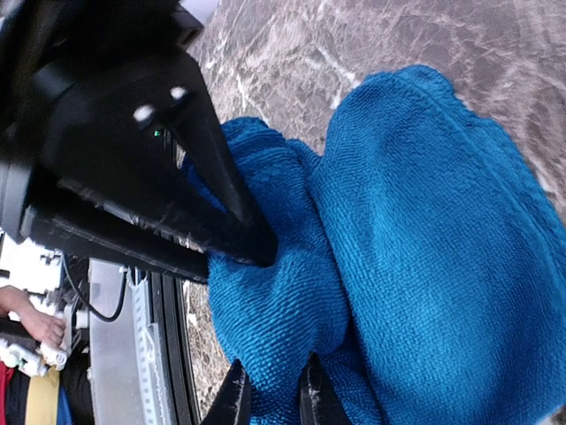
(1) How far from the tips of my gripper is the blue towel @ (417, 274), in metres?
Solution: 0.055 metres
